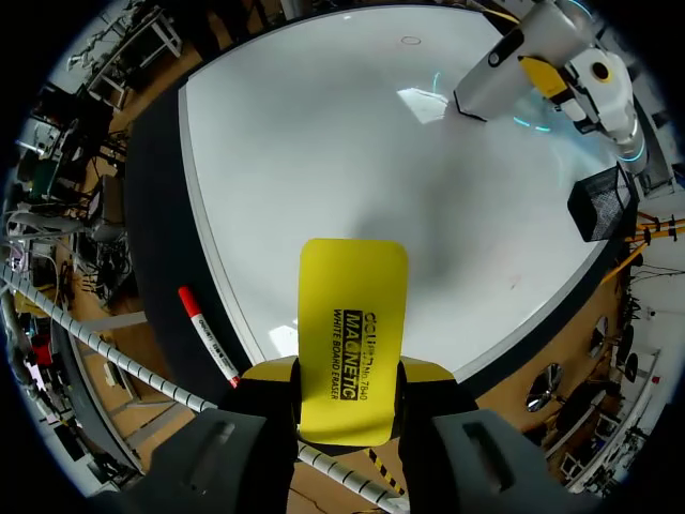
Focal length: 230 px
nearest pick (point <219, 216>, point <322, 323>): Point <322, 323>
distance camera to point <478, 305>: 19.6 cm
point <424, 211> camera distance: 20.1 cm
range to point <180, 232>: 21.6 cm
